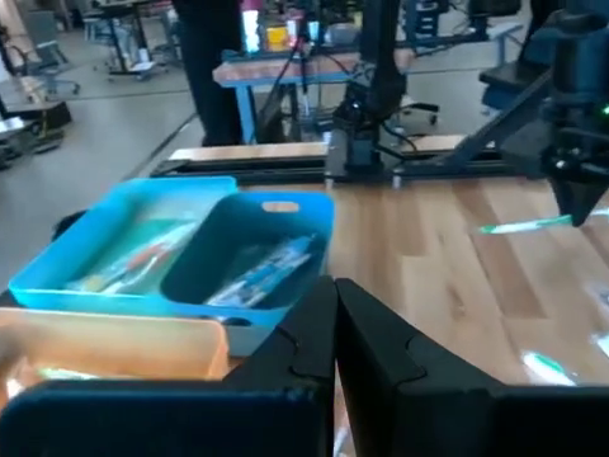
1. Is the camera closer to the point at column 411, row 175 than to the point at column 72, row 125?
Yes.
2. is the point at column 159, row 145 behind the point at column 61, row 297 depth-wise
Yes.
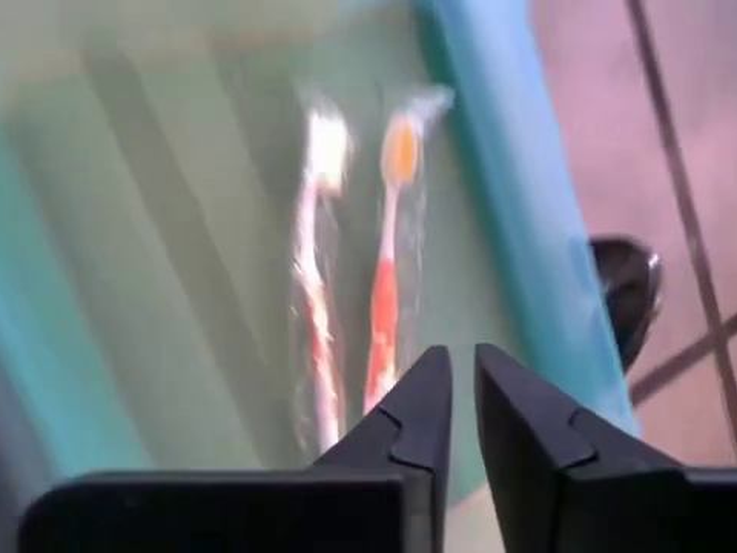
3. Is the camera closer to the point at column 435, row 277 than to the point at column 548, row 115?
No.
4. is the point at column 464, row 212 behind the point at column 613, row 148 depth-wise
No.
